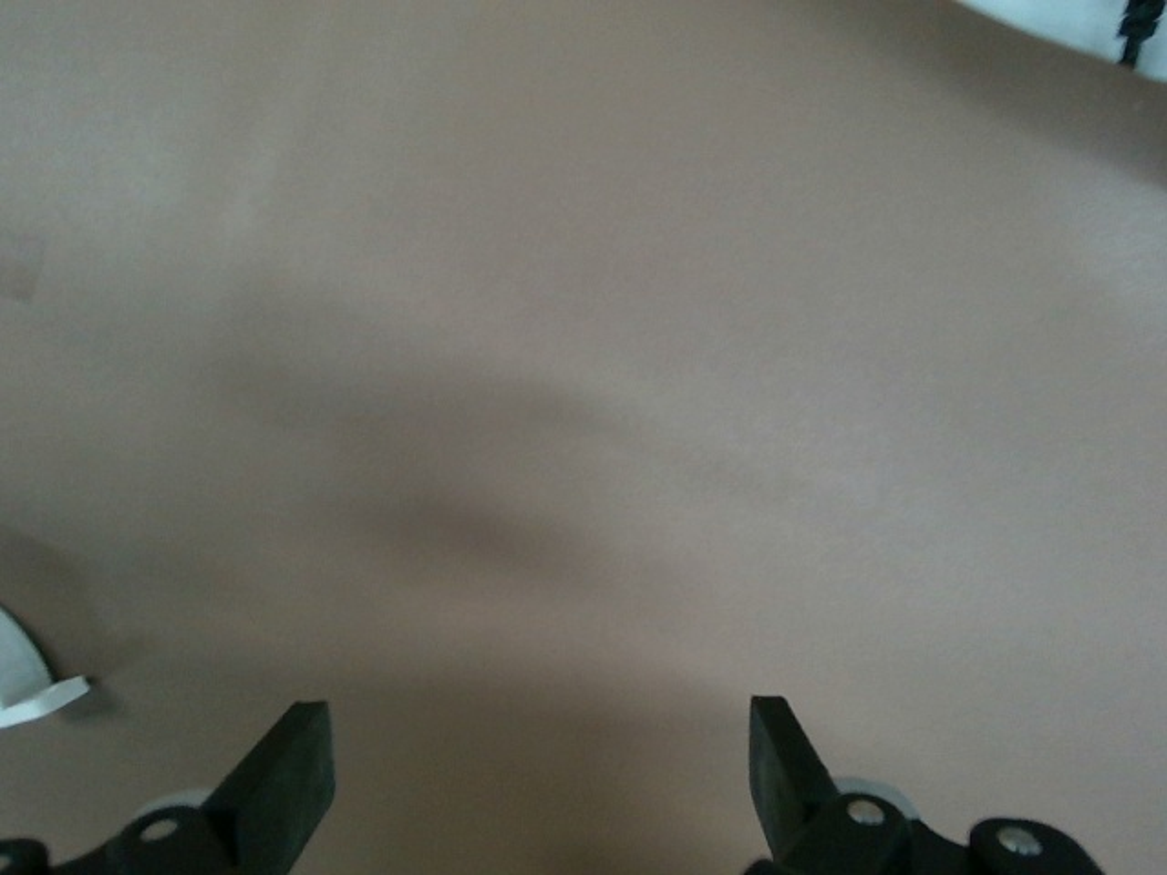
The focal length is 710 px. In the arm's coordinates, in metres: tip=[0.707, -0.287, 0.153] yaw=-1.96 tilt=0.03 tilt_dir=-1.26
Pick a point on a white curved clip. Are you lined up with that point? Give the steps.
White curved clip: pixel (30, 693)
Where the gripper would land: (560, 558)
Offset right in the image ≈ -0.236 m
Offset up in the image ≈ -0.052 m
Image right, in the arm's axes = (cos(yaw), sin(yaw)) = (cos(-1.96), sin(-1.96)) = (-0.379, -0.925)
Image up, in the arm's axes = (-sin(yaw), cos(yaw)) = (0.925, -0.379)
Move = offset right * image right + offset up * image up = -0.236 * (-0.379, -0.925) + (-0.052) * (0.925, -0.379) = (0.041, 0.238) m
Goal = tip + move = (0.707, -0.287) + (0.041, 0.238) = (0.748, -0.049) m
Length of the move = sqrt(0.041^2 + 0.238^2) = 0.242 m
Lined up (within 0.02 m)? 0.242 >= 0.02, so no
